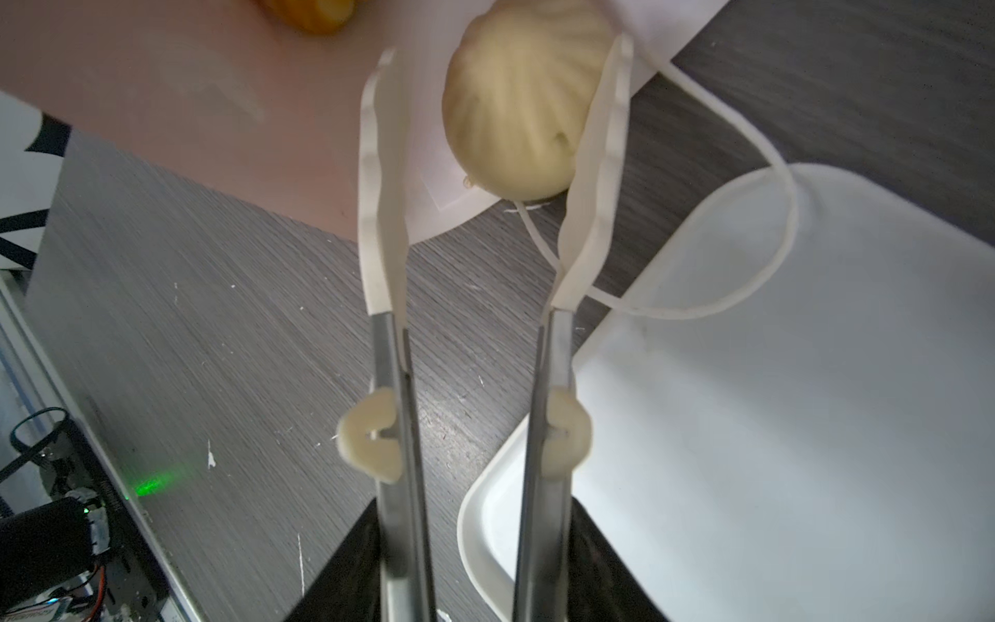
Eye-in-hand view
Hit the tray at pixel column 780, row 430 from its left side, as seen in the image: would it move toward the picture's middle? Answer: no
Suppose the planner flips the frame vertically. Which side, right or left, holds the tray at pixel column 780, row 430? Answer: right
